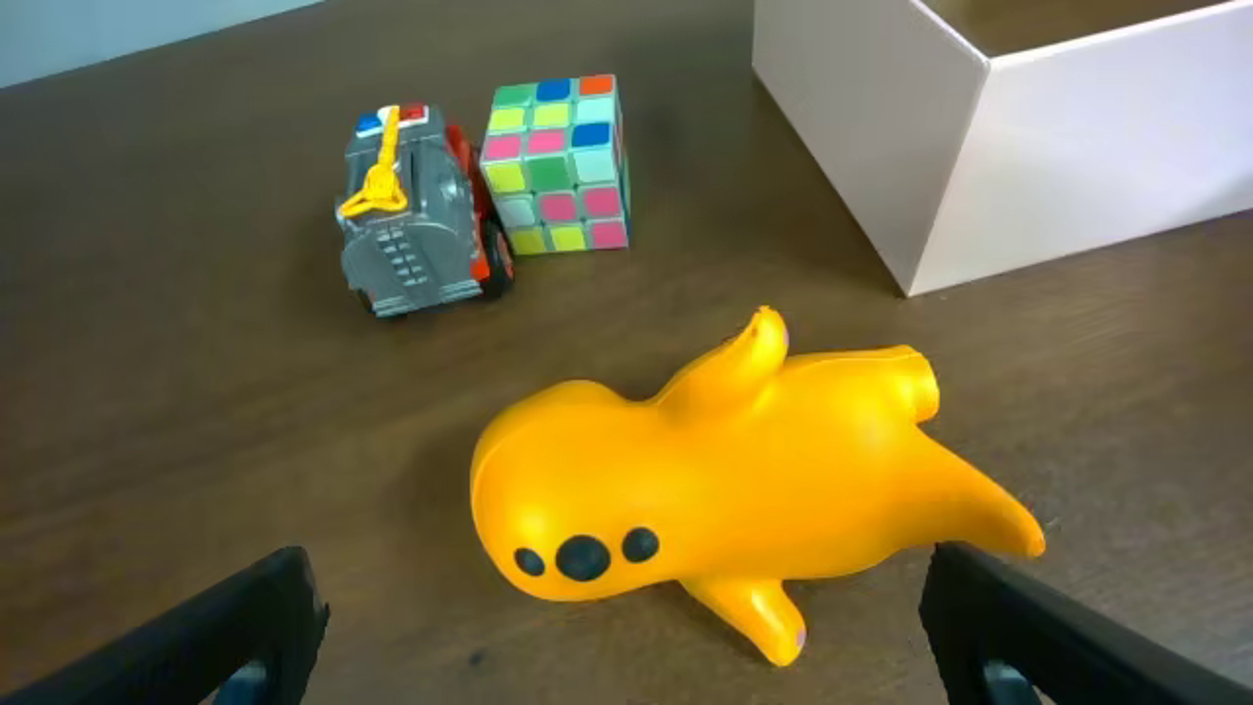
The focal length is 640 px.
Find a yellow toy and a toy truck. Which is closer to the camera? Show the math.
Yellow toy: pixel (754, 480), depth ≈ 17.1 cm
Toy truck: pixel (427, 255), depth ≈ 24.7 cm
Comparison: 17.1 < 24.7
Closer to the camera: yellow toy
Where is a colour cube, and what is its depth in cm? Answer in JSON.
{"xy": [555, 157], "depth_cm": 25.8}
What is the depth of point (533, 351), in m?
0.27
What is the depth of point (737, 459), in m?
0.17
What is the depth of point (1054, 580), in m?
0.20
